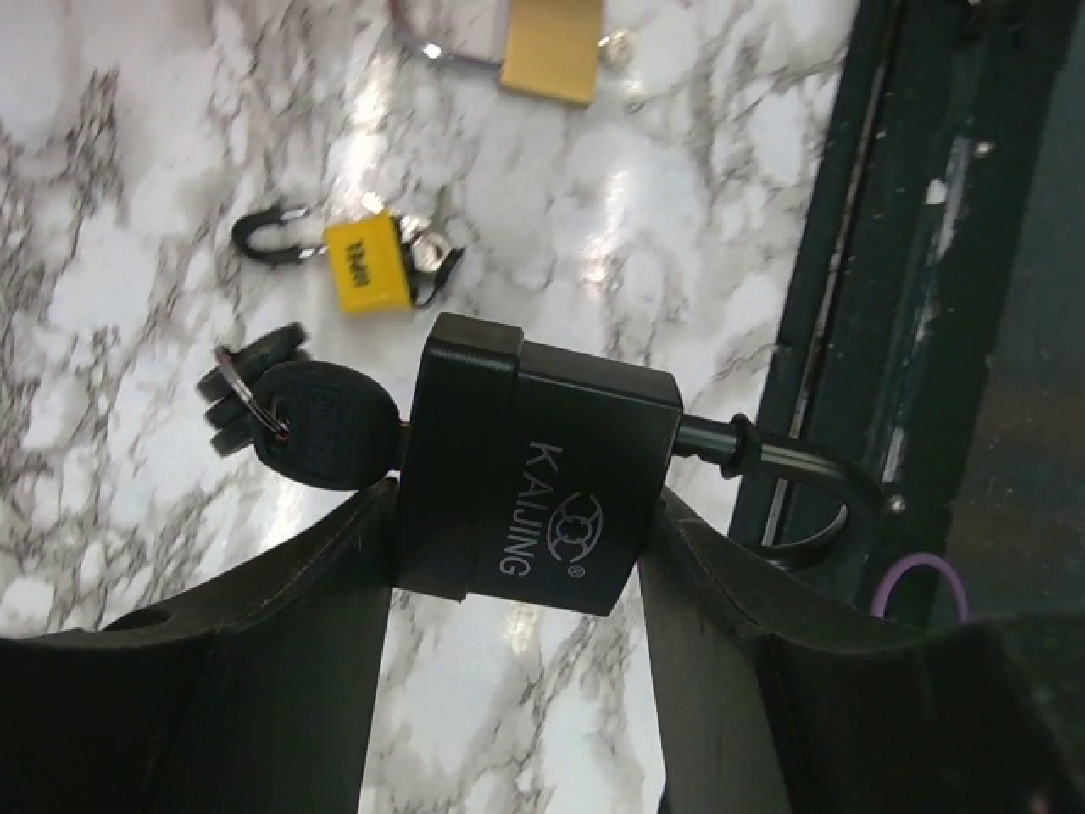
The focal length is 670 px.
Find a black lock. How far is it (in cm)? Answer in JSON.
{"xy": [539, 445], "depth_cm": 11.8}
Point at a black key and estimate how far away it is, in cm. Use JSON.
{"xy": [341, 445], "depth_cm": 12.8}
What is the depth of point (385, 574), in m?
0.133
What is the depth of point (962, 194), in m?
0.432
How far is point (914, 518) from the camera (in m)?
0.439
